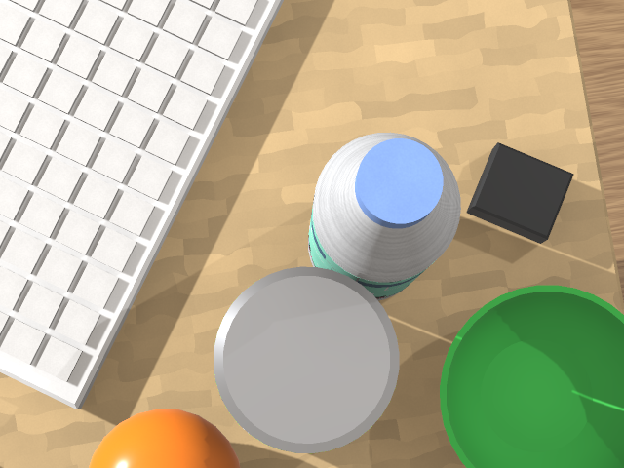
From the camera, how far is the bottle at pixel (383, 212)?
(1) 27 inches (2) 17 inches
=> 2
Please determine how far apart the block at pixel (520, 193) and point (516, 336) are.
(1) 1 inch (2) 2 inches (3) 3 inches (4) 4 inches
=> 3
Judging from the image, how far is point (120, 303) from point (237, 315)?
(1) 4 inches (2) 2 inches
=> 1
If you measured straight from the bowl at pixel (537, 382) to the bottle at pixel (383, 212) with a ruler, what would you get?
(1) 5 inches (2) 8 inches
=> 2
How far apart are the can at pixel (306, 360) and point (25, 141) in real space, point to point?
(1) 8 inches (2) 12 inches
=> 1
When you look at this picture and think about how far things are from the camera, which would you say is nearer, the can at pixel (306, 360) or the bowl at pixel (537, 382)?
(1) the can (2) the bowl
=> 1
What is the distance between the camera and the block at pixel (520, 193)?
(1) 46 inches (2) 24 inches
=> 2
